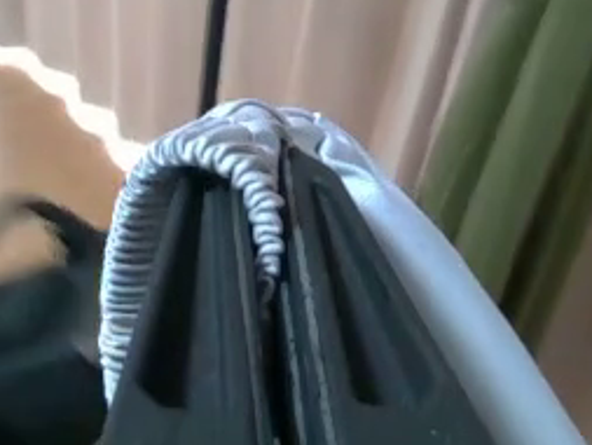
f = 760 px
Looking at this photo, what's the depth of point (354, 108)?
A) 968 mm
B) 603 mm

A) 968 mm

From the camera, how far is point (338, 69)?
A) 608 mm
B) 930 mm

B) 930 mm

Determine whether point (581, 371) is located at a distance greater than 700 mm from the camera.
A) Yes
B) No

A) Yes

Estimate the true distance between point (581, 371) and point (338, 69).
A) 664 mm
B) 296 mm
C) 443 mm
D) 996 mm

C) 443 mm

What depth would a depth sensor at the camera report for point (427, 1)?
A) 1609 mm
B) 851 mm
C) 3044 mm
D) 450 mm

B) 851 mm

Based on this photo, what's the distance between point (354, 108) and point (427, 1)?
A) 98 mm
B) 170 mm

B) 170 mm

